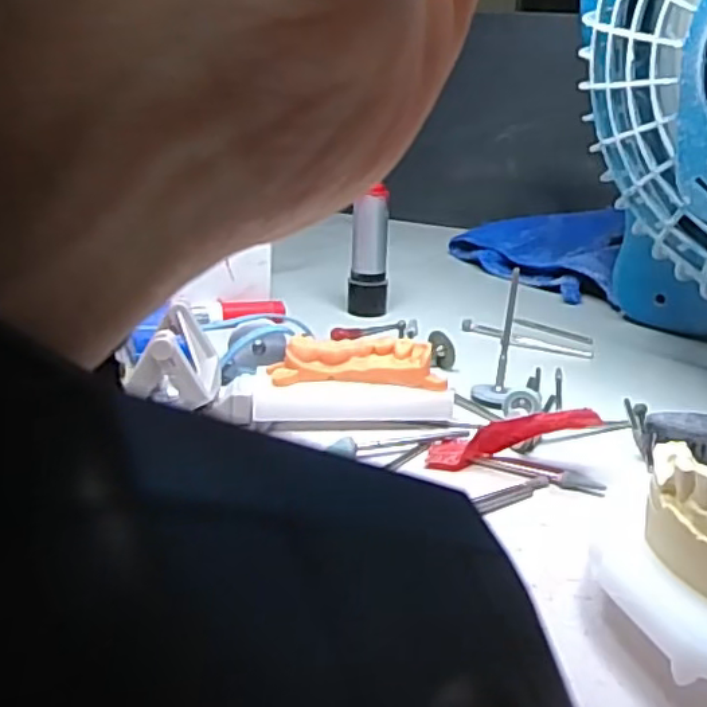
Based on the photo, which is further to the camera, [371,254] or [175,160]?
[371,254]

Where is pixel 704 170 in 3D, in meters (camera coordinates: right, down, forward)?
(0.109, -0.057, 0.226)

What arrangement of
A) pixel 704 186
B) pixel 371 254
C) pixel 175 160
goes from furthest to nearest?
1. pixel 371 254
2. pixel 704 186
3. pixel 175 160

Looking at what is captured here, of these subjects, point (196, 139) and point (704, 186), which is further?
point (704, 186)

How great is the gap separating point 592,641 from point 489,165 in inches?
18.81

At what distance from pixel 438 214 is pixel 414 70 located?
1.826 feet

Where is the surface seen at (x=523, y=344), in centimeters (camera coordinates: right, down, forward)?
(7.4, -0.4, 32.7)

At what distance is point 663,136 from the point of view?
0.771 feet

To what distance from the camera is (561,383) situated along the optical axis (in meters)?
0.290

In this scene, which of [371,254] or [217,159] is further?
[371,254]

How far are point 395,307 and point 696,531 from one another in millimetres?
253

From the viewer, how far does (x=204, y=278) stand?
343 millimetres

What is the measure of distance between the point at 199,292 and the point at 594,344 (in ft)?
0.580

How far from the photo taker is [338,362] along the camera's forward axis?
25.0 centimetres

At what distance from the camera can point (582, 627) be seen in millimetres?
158

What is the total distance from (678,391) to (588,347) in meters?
0.054

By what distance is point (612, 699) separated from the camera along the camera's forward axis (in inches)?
5.50

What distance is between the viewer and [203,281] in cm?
34.1

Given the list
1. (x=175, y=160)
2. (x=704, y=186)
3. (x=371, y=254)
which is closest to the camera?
(x=175, y=160)

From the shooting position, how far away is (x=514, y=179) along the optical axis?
57.9cm

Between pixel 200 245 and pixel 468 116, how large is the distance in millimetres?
549

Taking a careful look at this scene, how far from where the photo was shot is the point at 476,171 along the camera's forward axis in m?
0.586

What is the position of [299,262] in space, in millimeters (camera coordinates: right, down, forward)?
(-31, -53, 447)
